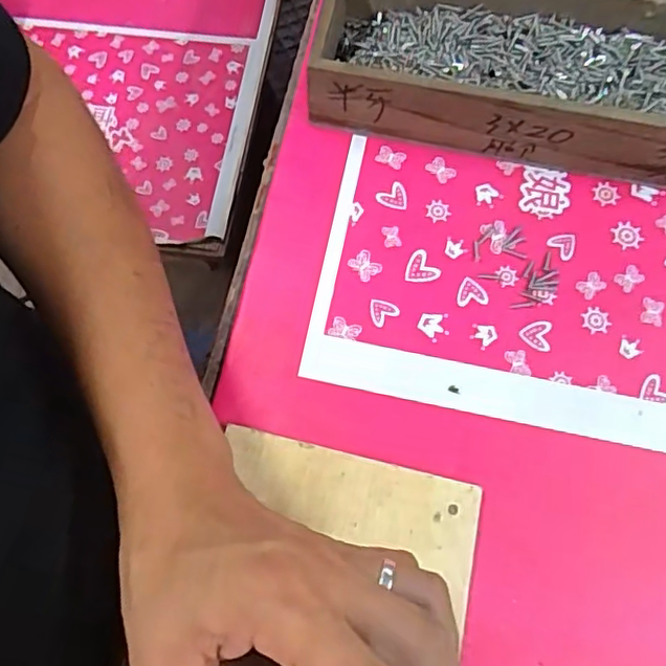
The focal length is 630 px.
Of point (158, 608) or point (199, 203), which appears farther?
point (199, 203)

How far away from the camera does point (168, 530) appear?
24.2 cm

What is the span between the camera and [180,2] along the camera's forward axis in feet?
3.034

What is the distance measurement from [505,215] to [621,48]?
0.127 meters

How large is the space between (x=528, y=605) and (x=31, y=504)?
25.4 centimetres

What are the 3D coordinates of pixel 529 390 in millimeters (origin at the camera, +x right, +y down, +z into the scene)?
(114, 32, 376)

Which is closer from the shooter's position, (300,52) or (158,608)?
(158,608)

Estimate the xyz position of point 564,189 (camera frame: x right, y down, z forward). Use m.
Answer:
(0.152, -0.096, 0.414)

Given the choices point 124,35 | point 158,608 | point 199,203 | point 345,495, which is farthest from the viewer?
point 124,35

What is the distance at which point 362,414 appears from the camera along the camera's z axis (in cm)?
37.0

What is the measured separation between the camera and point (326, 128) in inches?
16.67

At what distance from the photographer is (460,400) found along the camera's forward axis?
37.5 centimetres

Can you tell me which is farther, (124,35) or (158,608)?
(124,35)

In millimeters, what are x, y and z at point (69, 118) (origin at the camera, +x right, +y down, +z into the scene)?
(-133, -109, 308)

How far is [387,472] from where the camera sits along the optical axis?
0.356 meters

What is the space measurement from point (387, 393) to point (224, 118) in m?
0.479

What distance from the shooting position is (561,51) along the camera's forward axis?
15.85 inches

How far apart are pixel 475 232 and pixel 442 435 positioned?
0.131 metres

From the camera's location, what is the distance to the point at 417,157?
41.8cm

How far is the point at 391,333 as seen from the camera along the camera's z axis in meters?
0.386

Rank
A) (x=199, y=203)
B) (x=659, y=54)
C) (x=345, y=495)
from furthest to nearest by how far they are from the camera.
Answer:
1. (x=199, y=203)
2. (x=659, y=54)
3. (x=345, y=495)

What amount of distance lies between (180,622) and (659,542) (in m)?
0.265

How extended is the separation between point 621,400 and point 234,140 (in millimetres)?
511
